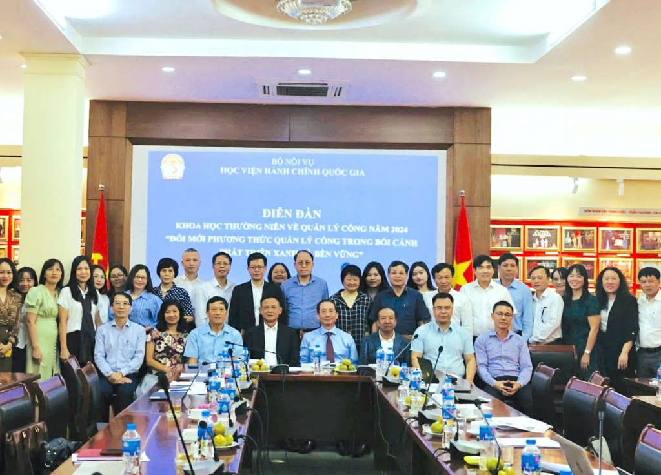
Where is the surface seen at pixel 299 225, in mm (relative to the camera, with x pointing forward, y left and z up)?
(7945, 329, 128)

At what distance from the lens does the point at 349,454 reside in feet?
17.7

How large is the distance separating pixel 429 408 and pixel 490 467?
4.00 feet

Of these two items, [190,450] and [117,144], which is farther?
[117,144]

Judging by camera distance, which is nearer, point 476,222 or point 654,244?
point 476,222

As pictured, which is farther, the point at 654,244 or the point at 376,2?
the point at 654,244

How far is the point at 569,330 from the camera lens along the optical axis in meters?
6.37

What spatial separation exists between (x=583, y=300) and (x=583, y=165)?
3890mm

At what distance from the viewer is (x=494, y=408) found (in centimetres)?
383

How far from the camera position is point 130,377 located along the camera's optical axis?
5480 mm

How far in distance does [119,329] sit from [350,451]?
1941 millimetres

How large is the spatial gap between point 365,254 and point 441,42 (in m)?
2.50

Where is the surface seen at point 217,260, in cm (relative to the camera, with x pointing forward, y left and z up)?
(652, 99, -20)

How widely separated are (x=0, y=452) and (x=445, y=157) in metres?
5.98

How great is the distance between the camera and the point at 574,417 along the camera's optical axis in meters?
4.04

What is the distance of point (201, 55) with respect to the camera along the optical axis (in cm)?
629

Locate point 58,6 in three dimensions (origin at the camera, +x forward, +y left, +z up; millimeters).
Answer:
(5578, 2049, 1738)

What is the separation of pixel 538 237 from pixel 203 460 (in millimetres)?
8241

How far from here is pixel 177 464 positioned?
8.61ft

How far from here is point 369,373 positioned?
205 inches

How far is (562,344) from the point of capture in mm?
6449

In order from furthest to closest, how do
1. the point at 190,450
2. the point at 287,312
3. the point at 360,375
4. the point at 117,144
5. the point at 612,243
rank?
the point at 612,243, the point at 117,144, the point at 287,312, the point at 360,375, the point at 190,450

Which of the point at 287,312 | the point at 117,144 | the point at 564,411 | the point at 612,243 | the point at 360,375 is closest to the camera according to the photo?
the point at 564,411
